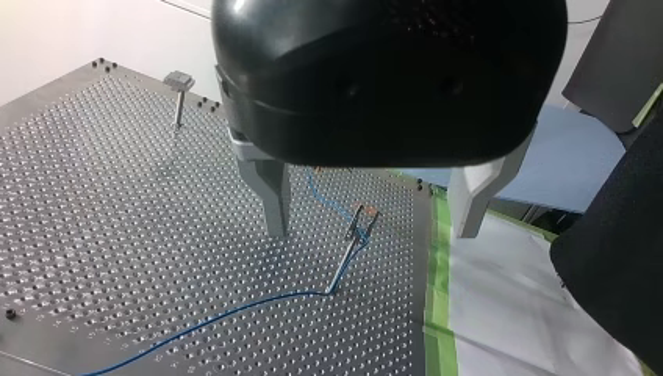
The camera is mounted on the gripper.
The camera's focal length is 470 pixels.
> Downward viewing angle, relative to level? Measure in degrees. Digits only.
31
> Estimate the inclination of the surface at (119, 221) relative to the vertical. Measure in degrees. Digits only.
90
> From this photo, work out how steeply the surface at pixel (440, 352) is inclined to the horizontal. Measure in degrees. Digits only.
1
